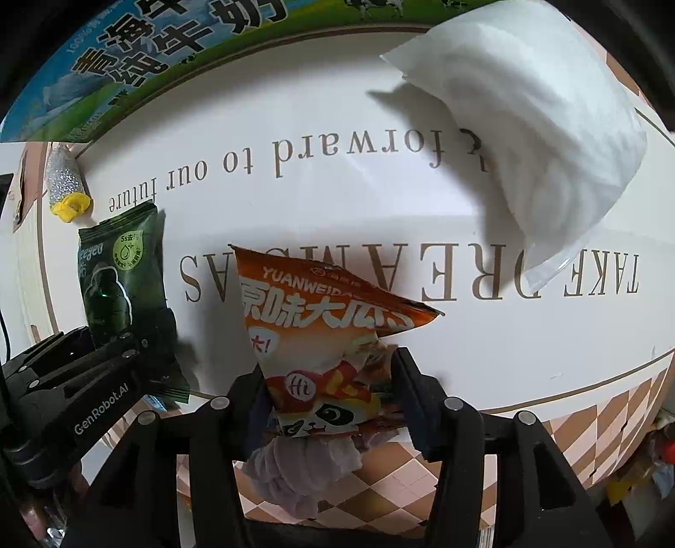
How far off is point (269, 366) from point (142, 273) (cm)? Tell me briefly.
Point (142, 273) and point (269, 366) are 12.1 cm apart.
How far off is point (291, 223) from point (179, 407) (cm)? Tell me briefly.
Point (179, 407) and point (291, 223) are 19.3 cm apart.
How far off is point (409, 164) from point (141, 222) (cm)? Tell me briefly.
Point (141, 222) and point (409, 164) are 17.1 cm apart.
